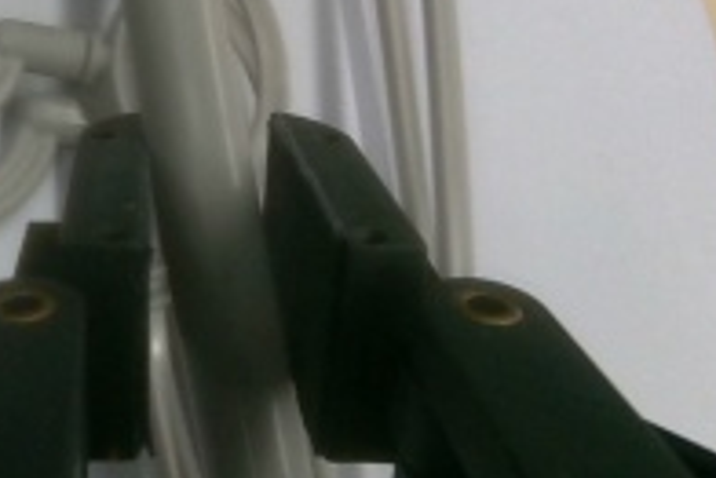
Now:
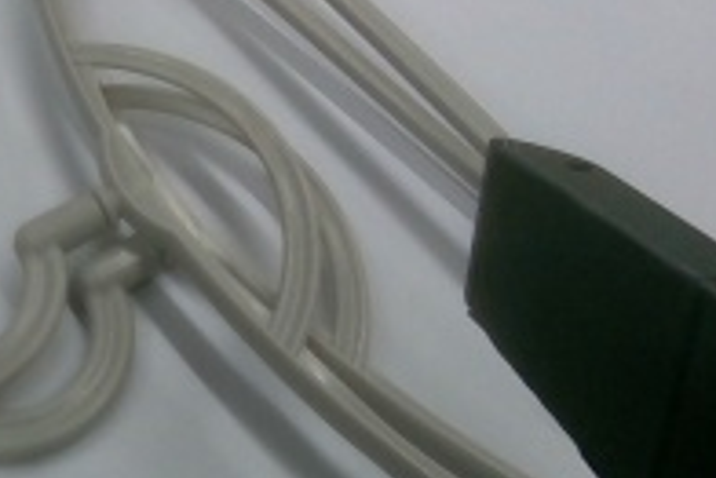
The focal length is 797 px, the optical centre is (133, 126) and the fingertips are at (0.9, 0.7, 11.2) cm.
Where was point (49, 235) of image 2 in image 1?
[22, 46]
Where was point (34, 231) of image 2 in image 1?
[12, 33]
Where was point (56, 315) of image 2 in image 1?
out of view
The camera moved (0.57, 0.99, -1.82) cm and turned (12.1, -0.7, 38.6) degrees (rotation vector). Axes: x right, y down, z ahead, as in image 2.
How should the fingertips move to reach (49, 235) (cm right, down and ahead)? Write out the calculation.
Same point in image 1: (22, 46)
Lens distortion: small
Corrected for the turn = (22, 46) rotated by (-12.1, 0.7, -38.6) degrees = (59, 287)
Parallax in y = 287 - 235 = 52 px
Pixels from centre = 287 - 126 = 161 px
Depth = (focal length * move down - pixels from centre * move ahead) / parallax = (797 * 0.99 - 161 * (-1.82)) / 52 = (789.03 - (-293.02)) / 52 = 1082.05 / 52 = 20.8 cm
Right of the camera = (x - centre x) * depth / focal length = (49 - 133) * 20.8 / 797 = -2.2 cm
Down from the camera = (y - centre y) * depth / focal length = (235 - 126) * 20.8 / 797 = 2.8 cm
From the fingertips = (right, down, depth) - fingertips = (-2.2, 2.8, 20.8) - (0.9, 0.7, 11.2) = (-3.1, 2.1, 9.6) cm
If I closed now, would that point be between the fingertips? no
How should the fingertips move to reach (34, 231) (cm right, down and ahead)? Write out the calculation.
Same point in image 1: (12, 33)
Lens distortion: small
Corrected for the turn = (12, 33) rotated by (-12.1, 0.7, -38.6) degrees = (44, 283)
Parallax in y = 283 - 231 = 52 px
Pixels from centre = 283 - 126 = 157 px
Depth = (focal length * move down - pixels from centre * move ahead) / parallax = (797 * 0.99 - 157 * (-1.82)) / 52 = (789.03 - (-285.74)) / 52 = 1074.77 / 52 = 20.7 cm
Right of the camera = (x - centre x) * depth / focal length = (34 - 133) * 20.7 / 797 = -2.6 cm
Down from the camera = (y - centre y) * depth / focal length = (231 - 126) * 20.7 / 797 = 2.7 cm
From the fingertips = (right, down, depth) - fingertips = (-2.6, 2.7, 20.7) - (0.9, 0.7, 11.2) = (-3.5, 2.0, 9.5) cm
If I closed now, would that point be between the fingertips? no
